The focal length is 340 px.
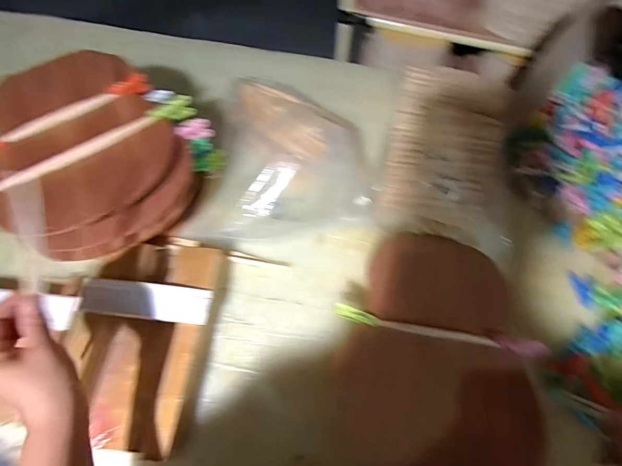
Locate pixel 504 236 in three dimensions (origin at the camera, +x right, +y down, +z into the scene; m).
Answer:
(0.323, 0.006, 0.561)

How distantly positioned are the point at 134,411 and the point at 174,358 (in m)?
0.095

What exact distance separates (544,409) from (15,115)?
85.5cm

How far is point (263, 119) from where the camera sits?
65.3cm

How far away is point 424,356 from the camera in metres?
0.420

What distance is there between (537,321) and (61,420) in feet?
2.005

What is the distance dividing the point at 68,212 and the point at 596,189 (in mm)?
841

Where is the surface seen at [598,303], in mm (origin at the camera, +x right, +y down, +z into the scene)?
(450, 111, 526)

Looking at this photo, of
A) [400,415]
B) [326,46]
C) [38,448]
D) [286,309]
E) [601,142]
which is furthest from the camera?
[326,46]

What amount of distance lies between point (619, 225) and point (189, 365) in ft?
2.370

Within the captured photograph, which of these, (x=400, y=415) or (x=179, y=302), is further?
(x=179, y=302)

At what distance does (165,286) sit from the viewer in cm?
46.6

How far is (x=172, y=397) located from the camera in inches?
16.18

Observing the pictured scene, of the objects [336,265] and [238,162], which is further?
[238,162]

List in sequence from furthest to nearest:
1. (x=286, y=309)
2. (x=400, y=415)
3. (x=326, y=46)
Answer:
(x=326, y=46) > (x=286, y=309) > (x=400, y=415)

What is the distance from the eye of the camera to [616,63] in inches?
24.28

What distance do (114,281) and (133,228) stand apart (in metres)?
0.126

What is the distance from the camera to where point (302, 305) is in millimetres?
531

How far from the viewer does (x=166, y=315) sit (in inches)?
17.85

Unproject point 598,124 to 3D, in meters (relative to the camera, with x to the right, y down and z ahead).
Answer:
(0.521, -0.197, 0.609)

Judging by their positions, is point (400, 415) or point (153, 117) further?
point (153, 117)

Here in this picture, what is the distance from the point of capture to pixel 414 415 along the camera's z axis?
1.303ft

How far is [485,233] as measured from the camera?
0.565m
